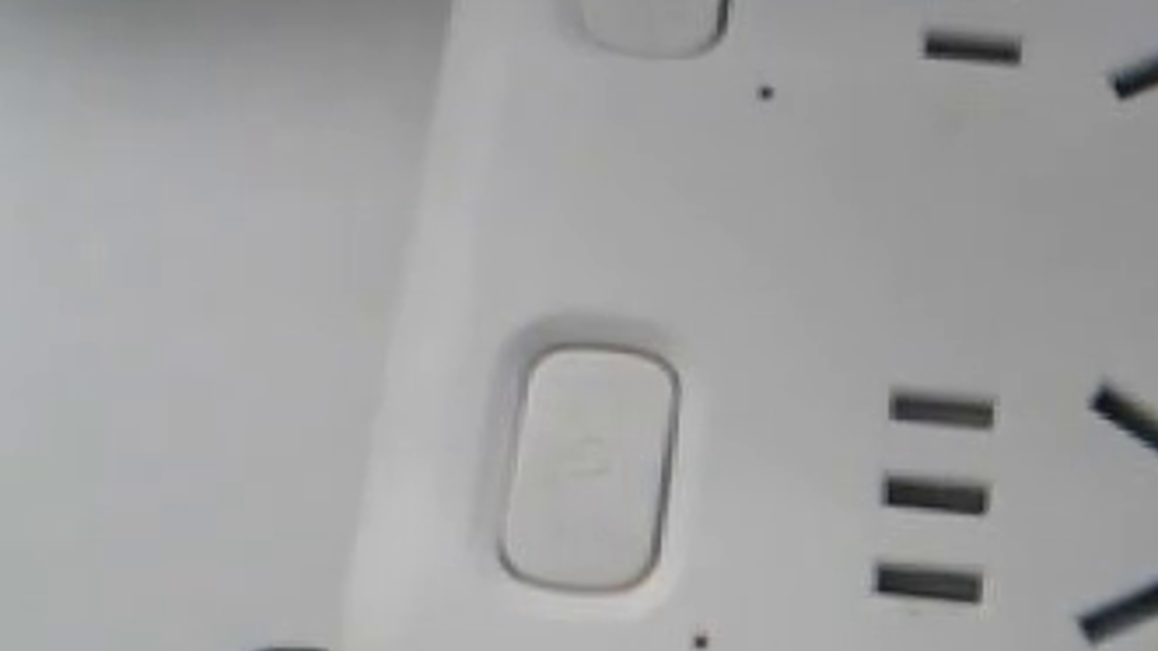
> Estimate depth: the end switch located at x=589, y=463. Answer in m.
~0.108 meters
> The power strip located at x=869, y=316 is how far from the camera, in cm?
~11.0 centimeters
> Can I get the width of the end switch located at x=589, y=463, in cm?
~1.0 centimeters
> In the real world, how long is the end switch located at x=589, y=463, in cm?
~1.5 centimeters
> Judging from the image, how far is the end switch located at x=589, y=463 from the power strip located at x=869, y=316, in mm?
~20 millimeters
